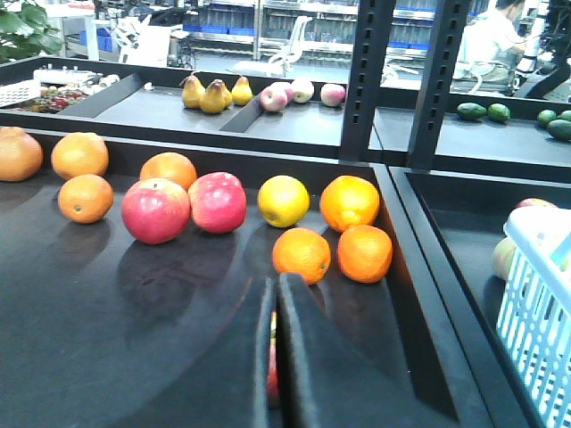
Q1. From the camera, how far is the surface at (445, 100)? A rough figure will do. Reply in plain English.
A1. 785 millimeters or so.

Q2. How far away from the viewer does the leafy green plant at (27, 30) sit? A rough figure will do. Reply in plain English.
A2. That's 2202 millimeters.

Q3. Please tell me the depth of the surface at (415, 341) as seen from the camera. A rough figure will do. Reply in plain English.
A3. I'd say 455 millimeters.

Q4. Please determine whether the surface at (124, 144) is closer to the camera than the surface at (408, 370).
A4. No

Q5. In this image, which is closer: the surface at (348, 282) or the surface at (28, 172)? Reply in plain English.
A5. That's the surface at (348, 282).

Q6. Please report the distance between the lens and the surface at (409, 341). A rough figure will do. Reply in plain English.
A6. 475 millimeters.

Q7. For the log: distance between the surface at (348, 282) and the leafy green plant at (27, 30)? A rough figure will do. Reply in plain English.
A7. Estimated: 2283 millimeters.

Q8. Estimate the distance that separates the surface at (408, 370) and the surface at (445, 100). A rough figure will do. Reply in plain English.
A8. Roughly 504 millimeters in a straight line.

